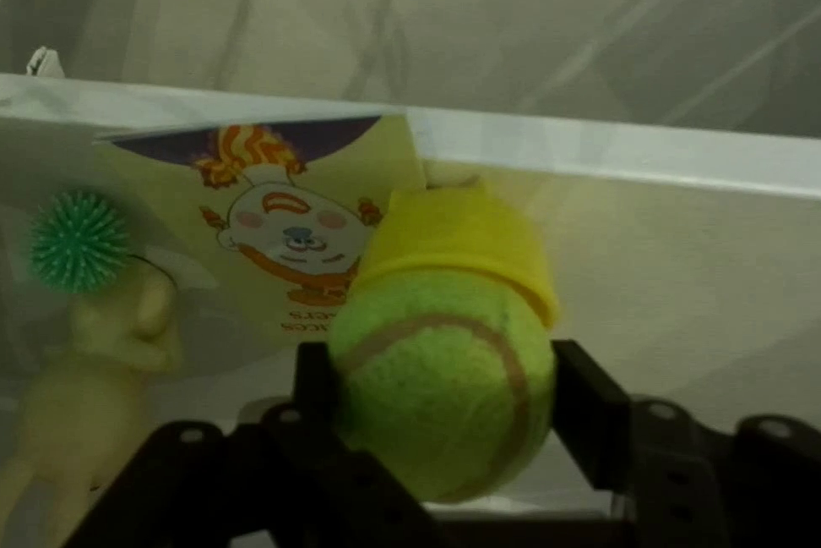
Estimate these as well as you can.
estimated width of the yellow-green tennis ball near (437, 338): 5.2 centimeters
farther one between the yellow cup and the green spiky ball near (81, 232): the green spiky ball
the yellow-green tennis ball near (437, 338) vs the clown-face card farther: the clown-face card
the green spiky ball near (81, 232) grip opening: 3.4 centimeters
